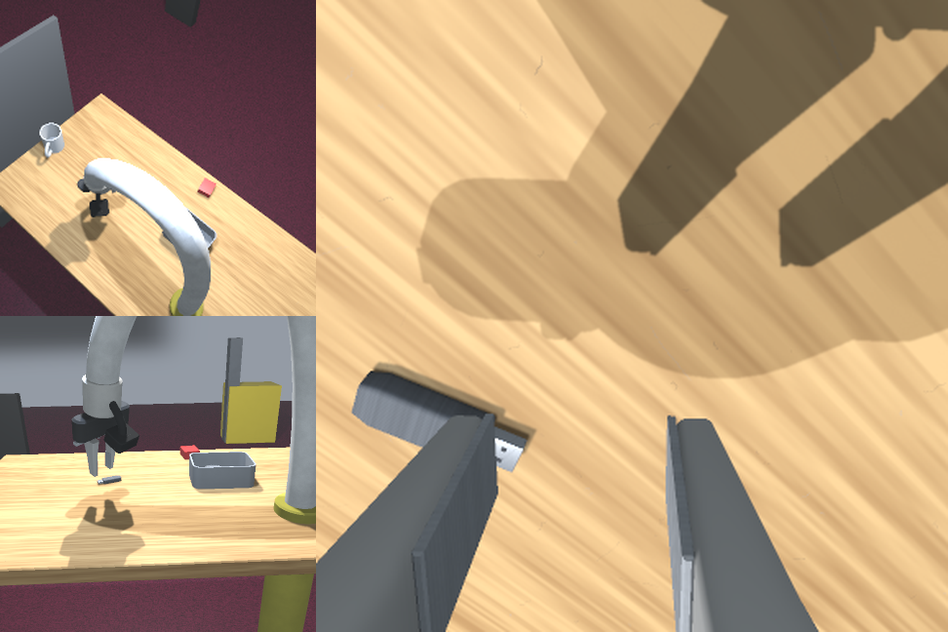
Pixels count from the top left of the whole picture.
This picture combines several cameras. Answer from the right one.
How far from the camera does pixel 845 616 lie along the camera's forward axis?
0.738 feet

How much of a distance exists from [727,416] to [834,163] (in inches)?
3.22

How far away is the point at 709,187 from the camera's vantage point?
0.461 feet

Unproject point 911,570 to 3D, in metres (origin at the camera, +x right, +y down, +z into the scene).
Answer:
(0.096, 0.087, 0.207)

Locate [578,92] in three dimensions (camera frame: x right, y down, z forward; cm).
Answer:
(-1.2, -5.2, 13.1)

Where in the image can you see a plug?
(422, 414)

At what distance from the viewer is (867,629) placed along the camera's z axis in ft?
0.747

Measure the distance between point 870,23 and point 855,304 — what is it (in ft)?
0.225

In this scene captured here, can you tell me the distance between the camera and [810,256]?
14.7cm

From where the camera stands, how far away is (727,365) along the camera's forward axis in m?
0.169

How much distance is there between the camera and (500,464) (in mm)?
192

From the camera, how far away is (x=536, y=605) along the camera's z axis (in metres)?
0.245

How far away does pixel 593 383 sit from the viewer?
0.178m

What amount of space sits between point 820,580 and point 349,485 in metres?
0.174
